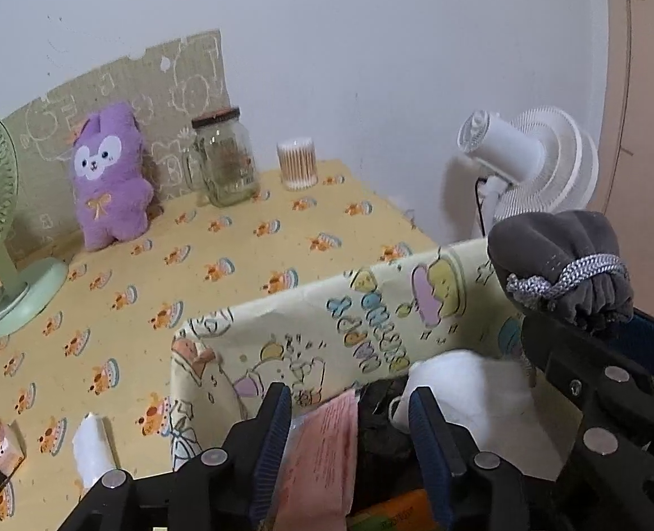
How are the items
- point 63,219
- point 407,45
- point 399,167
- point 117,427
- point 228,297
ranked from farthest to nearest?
point 399,167 → point 407,45 → point 63,219 → point 228,297 → point 117,427

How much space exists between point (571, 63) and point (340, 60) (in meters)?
0.68

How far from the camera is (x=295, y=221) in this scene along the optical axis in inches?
17.01

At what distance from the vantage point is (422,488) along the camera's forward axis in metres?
0.12

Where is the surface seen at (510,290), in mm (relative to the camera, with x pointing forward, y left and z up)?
(110, -64, -8)

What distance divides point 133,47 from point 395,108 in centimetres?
50.0

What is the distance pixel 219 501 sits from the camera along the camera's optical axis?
2.38 inches

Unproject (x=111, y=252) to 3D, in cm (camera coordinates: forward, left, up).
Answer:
(45.2, 32.7, 2.8)

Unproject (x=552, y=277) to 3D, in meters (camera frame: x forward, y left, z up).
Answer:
(0.095, -0.073, -0.002)

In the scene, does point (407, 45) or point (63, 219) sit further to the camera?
point (407, 45)

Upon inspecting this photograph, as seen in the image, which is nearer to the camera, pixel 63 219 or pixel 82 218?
pixel 82 218

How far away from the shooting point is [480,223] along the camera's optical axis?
649 millimetres

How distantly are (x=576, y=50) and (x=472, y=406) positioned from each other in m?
1.05

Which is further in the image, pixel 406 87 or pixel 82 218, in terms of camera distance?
pixel 406 87

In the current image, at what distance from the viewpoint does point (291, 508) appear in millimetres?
120

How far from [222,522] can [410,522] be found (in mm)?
89

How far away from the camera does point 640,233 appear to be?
2.409ft

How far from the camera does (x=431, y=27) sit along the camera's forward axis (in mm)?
550

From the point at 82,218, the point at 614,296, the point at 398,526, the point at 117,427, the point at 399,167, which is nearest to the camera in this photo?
the point at 614,296

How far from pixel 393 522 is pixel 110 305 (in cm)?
36.7

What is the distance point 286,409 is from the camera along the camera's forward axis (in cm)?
10.5

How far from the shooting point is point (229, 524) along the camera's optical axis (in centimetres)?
5.8

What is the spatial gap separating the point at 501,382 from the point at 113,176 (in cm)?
52.9
